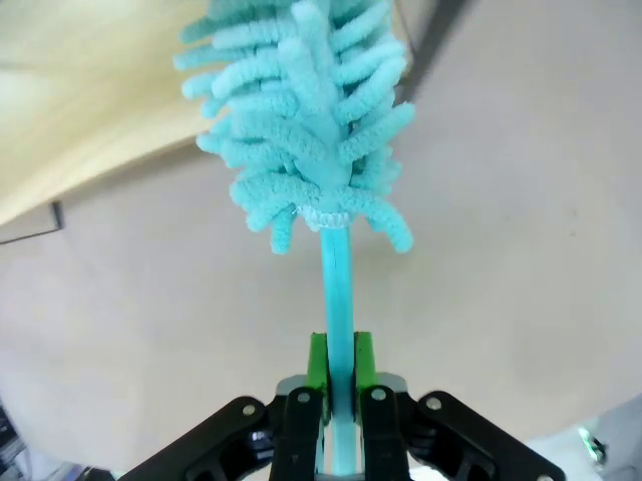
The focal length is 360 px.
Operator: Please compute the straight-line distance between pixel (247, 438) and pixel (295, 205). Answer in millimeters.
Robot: About 76 mm.
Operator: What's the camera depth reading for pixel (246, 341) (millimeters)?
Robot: 368 mm, roughly.
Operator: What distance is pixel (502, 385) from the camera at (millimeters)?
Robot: I'd estimate 346 mm.
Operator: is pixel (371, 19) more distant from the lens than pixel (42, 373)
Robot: no
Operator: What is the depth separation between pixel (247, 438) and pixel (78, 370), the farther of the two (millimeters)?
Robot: Looks like 321 mm.
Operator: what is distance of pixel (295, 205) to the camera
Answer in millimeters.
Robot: About 121 mm.
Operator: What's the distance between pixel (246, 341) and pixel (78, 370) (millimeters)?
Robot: About 282 mm, straight-line.
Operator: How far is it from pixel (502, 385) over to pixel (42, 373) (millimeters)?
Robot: It's about 654 mm.
